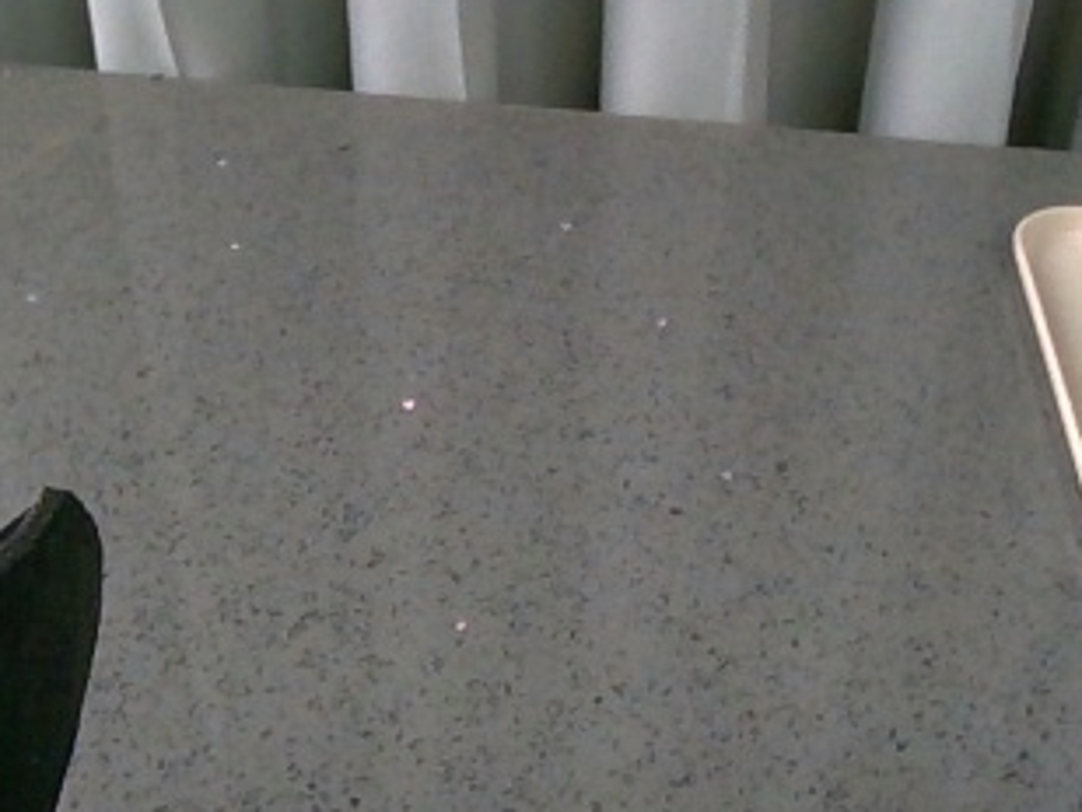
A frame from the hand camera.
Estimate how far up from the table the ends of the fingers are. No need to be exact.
232 millimetres

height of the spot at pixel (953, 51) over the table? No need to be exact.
47 millimetres

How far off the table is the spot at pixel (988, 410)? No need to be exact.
0 millimetres

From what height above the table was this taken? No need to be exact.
302 millimetres

